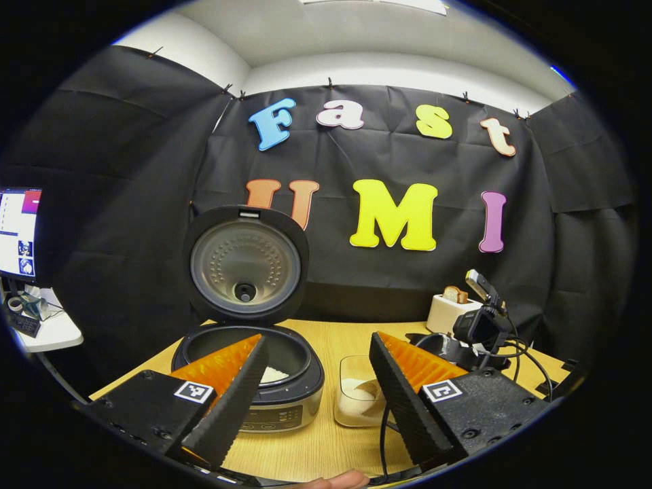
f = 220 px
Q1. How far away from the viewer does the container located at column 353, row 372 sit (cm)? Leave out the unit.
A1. 35.7

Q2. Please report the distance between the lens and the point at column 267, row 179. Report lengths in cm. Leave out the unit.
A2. 91.3

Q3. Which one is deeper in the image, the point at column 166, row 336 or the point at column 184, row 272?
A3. point at column 166, row 336

